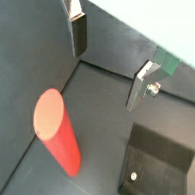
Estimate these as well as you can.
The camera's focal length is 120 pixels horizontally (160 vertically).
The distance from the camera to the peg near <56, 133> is 5.2 inches.
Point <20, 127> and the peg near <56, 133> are 7.2 inches apart.
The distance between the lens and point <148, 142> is 9.9 inches.
